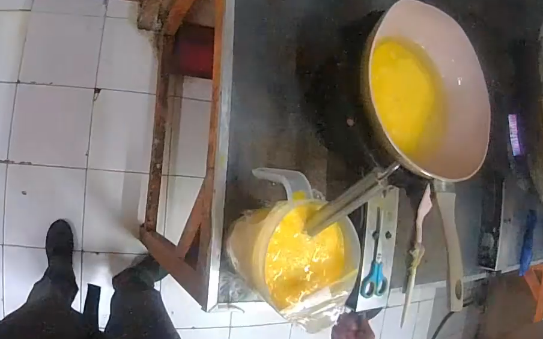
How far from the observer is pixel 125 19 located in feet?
4.260

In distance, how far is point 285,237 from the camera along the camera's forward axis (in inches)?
17.97

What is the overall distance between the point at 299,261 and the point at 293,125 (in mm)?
269

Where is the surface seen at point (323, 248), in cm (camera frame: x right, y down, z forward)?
(7.2, 10.3, 48.5)

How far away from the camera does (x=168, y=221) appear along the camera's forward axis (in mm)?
1316

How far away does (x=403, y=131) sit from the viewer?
1.965 ft

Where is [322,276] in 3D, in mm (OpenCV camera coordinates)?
(73, 141, 481)

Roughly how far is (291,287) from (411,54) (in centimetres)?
43.2

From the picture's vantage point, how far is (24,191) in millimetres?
1098

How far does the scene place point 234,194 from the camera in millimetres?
604

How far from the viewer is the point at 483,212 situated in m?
0.931

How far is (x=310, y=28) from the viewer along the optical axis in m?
0.685

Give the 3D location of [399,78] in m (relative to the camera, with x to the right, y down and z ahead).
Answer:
(0.227, -0.153, 0.597)

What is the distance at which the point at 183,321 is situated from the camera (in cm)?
133.5
